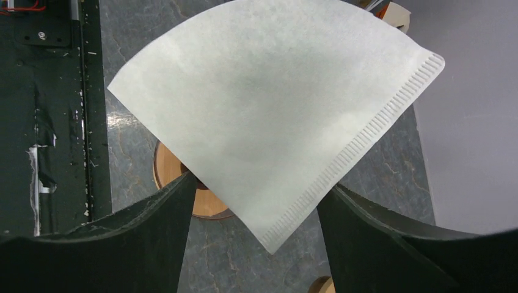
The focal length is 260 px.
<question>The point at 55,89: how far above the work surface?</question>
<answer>0mm.</answer>
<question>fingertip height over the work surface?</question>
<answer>332mm.</answer>
